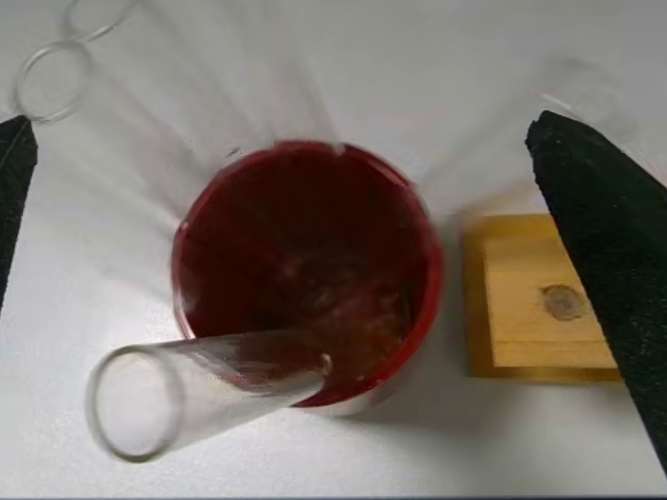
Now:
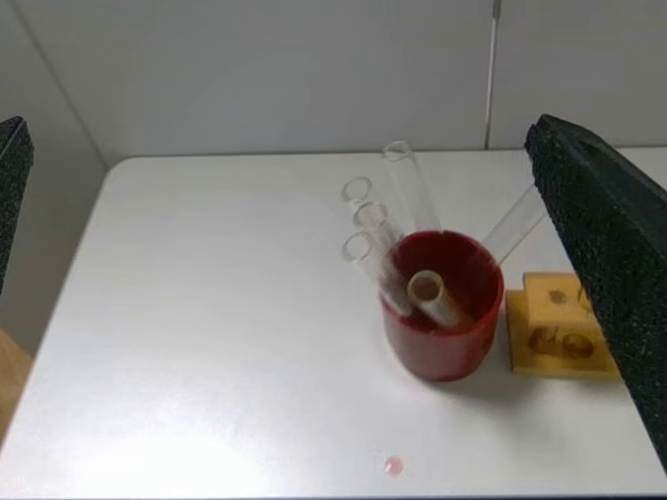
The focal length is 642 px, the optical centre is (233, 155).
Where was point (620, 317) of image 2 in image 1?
on the gripper
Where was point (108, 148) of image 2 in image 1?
out of view
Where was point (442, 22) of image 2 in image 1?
out of view
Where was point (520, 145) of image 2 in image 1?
out of view
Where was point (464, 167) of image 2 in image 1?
out of view
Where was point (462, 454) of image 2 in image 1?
out of view
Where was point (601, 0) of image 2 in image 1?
out of view
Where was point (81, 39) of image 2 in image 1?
out of view
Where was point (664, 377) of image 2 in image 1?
on the gripper
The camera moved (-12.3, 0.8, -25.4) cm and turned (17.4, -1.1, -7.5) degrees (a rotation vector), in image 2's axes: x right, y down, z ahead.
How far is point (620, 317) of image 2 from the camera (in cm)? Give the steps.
Same point in image 1: it moves with the camera, so can't triangulate
Estimated depth: about 9.3 cm
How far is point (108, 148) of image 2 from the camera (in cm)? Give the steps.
Same point in image 1: out of view, so can't triangulate
Estimated depth: about 71.2 cm
